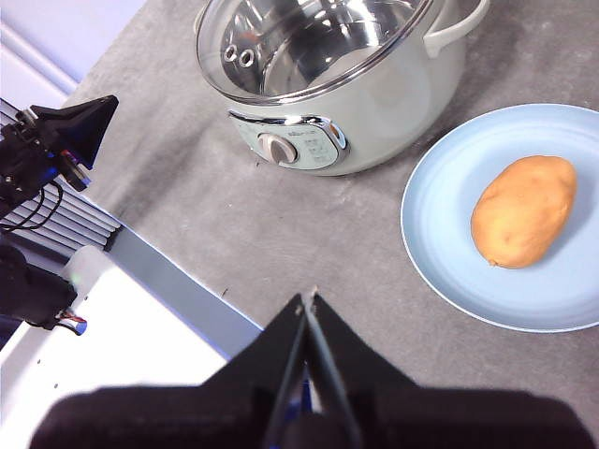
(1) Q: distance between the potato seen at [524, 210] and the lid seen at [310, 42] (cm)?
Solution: ~32.5 centimeters.
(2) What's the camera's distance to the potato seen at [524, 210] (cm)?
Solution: ~30.6 centimeters.
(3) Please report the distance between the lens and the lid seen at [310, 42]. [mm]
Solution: ~504 millimeters.
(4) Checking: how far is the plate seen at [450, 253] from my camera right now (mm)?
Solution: ~369 millimeters.
